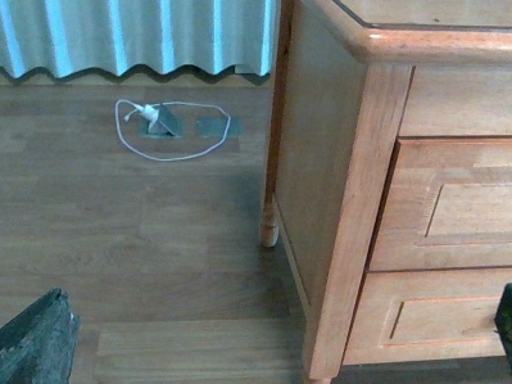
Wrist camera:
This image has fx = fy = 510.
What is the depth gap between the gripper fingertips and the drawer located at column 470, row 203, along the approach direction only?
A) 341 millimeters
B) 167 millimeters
A) 341 millimeters
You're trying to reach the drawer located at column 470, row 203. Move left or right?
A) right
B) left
A) right
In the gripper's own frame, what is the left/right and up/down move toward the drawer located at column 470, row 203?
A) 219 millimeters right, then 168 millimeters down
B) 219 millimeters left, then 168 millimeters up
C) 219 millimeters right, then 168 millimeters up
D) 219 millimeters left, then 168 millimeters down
A) 219 millimeters right, then 168 millimeters down
